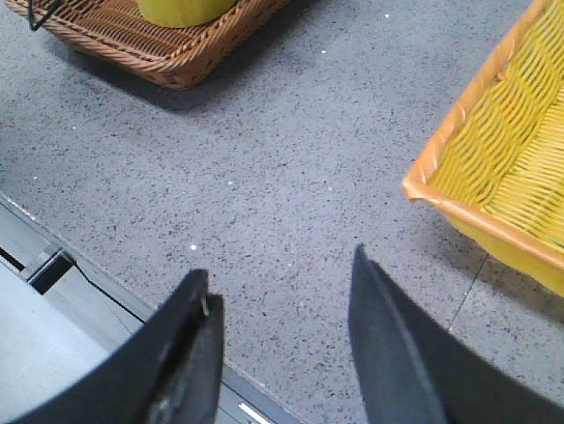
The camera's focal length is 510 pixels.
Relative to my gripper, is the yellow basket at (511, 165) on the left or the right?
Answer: My answer: right.
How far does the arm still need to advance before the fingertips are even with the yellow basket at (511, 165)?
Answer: Estimated 25.2 cm.
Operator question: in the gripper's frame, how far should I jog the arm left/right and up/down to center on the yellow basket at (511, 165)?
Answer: Go 16.8 cm to the right and 6.1 cm down.
